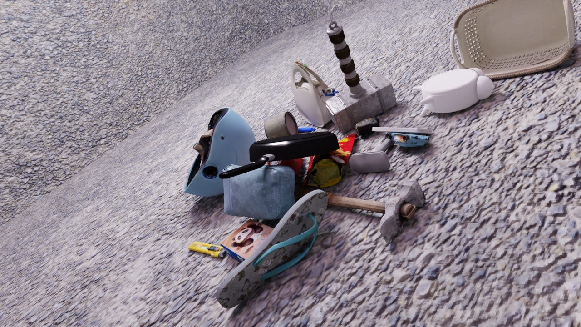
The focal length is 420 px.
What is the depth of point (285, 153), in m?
0.851
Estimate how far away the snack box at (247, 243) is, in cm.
84.2
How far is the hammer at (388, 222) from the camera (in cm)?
81.2
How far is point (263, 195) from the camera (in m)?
0.842
